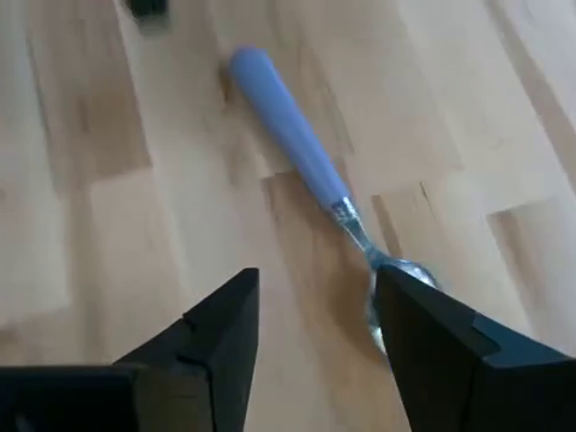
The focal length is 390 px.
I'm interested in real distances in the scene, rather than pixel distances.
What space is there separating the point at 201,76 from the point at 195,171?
48mm

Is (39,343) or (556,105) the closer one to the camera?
(39,343)

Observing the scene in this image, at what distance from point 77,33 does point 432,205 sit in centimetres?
18.8

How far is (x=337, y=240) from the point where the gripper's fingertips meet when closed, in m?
0.06

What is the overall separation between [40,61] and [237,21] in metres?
0.10

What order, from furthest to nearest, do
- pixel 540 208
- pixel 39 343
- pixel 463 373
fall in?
pixel 540 208 → pixel 39 343 → pixel 463 373

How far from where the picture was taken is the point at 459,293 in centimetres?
16.6

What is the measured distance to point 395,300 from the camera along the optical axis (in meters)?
0.09

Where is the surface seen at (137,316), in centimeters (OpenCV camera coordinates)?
(-6.2, 4.1, 15.9)

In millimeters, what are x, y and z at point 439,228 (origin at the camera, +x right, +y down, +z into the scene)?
(67, 6, 172)

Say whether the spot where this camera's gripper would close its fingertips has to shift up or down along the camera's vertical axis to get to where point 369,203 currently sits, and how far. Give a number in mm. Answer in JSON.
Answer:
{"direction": "up", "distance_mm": 24}

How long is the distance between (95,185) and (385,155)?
0.429 feet

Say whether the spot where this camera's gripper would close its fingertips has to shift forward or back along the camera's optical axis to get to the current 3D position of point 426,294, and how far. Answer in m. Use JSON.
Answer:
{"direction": "back", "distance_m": 0.024}

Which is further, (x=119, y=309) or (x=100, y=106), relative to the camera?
(x=100, y=106)

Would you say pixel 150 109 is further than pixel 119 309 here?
Yes

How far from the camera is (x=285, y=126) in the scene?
175 mm

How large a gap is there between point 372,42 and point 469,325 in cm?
16.2

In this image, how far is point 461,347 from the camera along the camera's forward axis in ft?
0.21

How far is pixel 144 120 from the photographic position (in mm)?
178

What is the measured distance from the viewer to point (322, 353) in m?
0.16

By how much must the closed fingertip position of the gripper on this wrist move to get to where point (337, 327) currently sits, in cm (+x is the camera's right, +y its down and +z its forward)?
(1.2, 2.7, 5.2)

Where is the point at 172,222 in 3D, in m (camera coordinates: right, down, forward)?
(-0.050, 0.003, 0.168)

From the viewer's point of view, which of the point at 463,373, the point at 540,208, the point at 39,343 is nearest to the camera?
the point at 463,373

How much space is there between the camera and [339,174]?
0.577 ft

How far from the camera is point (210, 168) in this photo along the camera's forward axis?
0.572ft

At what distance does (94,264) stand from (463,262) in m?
0.16

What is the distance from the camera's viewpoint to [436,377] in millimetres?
72
